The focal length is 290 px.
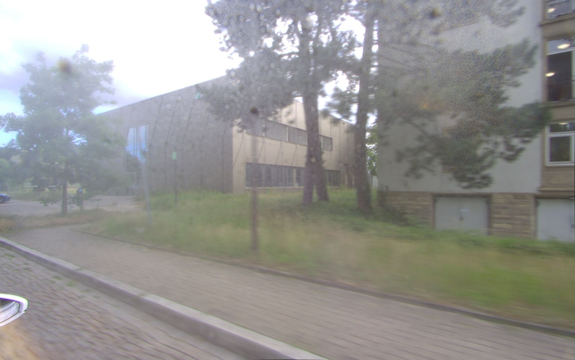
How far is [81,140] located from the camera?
12.3 meters

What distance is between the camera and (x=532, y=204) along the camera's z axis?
13130 millimetres

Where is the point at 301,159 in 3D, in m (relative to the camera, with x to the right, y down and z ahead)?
(1.49, -2.71, 32.33)

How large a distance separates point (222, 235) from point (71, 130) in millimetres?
9935

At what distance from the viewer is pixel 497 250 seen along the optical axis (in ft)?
20.6

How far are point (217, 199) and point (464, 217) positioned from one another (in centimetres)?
1477

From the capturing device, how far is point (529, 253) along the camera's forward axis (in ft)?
18.6

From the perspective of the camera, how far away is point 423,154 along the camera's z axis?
9.61 m

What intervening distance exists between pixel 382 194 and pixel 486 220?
16.8 feet

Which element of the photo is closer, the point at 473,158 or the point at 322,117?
the point at 322,117

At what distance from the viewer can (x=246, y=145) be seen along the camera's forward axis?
25.2m

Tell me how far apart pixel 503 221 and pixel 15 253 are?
702 inches

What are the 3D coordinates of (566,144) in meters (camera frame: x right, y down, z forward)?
(19.00, -2.69, 20.03)

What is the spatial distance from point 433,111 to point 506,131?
291 cm

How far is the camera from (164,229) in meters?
7.71

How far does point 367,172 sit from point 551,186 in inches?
306

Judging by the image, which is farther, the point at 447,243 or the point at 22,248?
the point at 22,248

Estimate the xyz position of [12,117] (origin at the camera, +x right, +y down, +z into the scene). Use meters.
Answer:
(-10.49, -2.49, 11.22)

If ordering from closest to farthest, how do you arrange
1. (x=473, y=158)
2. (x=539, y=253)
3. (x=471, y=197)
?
(x=539, y=253) < (x=473, y=158) < (x=471, y=197)

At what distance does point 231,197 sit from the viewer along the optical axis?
70.2 feet

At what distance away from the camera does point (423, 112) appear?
8482 mm

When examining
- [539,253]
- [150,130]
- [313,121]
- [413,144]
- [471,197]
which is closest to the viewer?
[539,253]

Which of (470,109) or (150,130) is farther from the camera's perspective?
(150,130)
